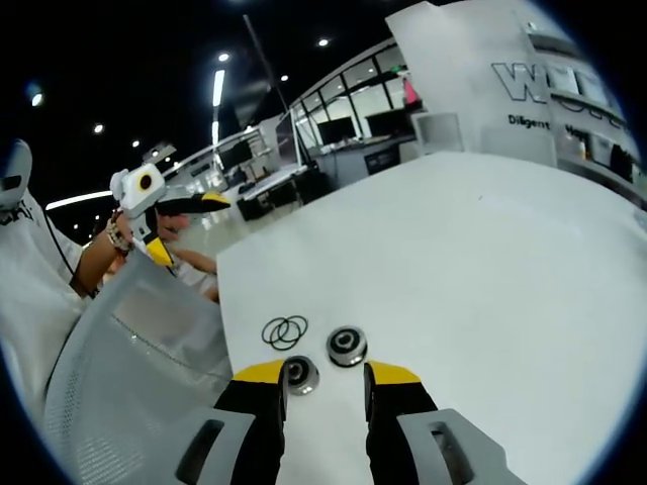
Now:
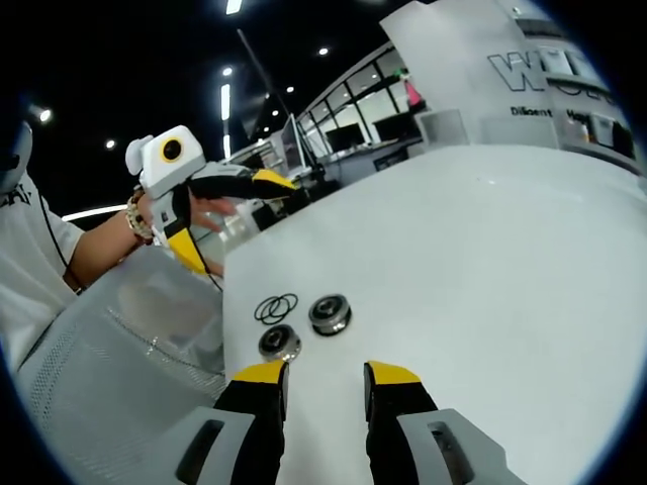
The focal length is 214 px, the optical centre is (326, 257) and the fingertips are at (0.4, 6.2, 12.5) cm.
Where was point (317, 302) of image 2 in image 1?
[334, 334]
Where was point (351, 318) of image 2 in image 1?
[367, 349]
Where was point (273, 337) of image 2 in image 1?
[293, 370]
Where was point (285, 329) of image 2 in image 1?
[304, 362]
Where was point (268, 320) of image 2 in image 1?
[278, 345]
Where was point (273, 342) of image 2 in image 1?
[293, 374]
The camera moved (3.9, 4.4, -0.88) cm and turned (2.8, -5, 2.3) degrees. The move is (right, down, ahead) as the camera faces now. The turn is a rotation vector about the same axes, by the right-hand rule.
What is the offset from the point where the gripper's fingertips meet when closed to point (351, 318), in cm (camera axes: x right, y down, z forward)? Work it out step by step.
In image 1: (367, 349)
Lens distortion: too large to triangulate
Estimated depth ≈ 20.6 cm
Right of the camera ≈ 2.5 cm
Down from the camera ≈ 6.0 cm
From the fingertips = (right, down, depth) − fingertips = (2.5, 6.0, 20.6) − (0.4, 6.2, 12.5) = (2.1, -0.2, 8.1) cm
Between the fingers? no
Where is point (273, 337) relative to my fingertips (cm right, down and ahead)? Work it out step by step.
In image 1: (293, 370)
Lens distortion: too large to triangulate
Estimated depth ≈ 19.4 cm
Right of the camera ≈ -5.1 cm
Down from the camera ≈ 7.8 cm
From the fingertips = (right, down, depth) − fingertips = (-5.1, 7.8, 19.4) − (0.4, 6.2, 12.5) = (-5.5, 1.6, 6.9) cm
Between the fingers? no
